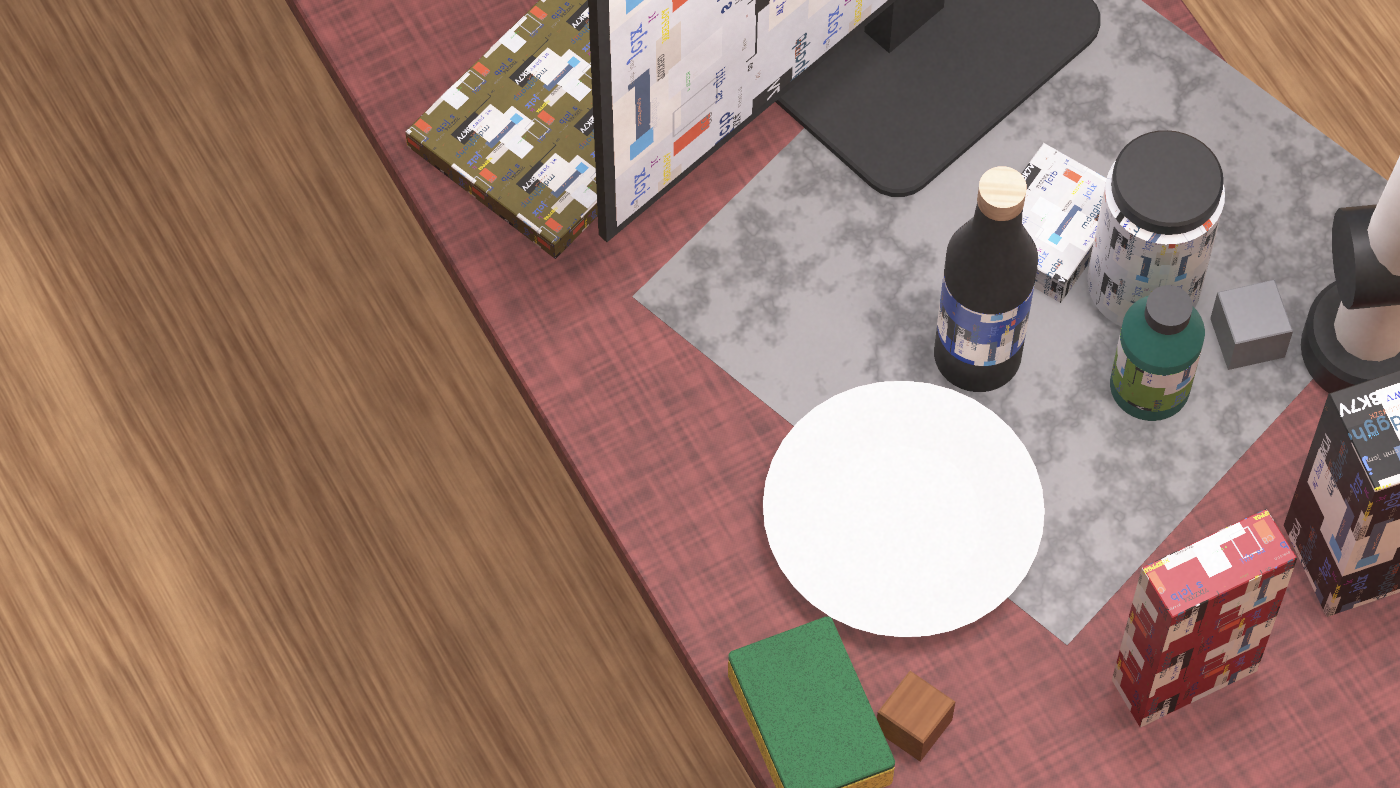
Estimate the distance that separates the point at (x=664, y=747) and the jar at (x=1155, y=221). (in meters) Digits only.
Answer: 0.89
distance camera the jar at (x=1155, y=221)
(in meters) Digits only.
Answer: 2.47
What's the range from the camera to the bottle at (x=1157, y=354) in meters? Digits only.
Answer: 2.50
How far is the block at (x=1251, y=324) from me, looking through this camera in meters? Digits only.
Answer: 2.56
How far is the point at (x=713, y=190) from the bottle at (x=1157, y=354) in meters? Digits only.
Answer: 0.35
how far between the point at (x=434, y=393) and the point at (x=734, y=762)
(in meters) Digits only.
Answer: 0.43
Give the depth of the box at (x=523, y=127) relative to the camera. (in meters) Digits only.
Answer: 2.65
What's the as-the-crow-flies distance from the box at (x=523, y=127) to the block at (x=1251, y=324) in meters? Digits only.
Answer: 0.52
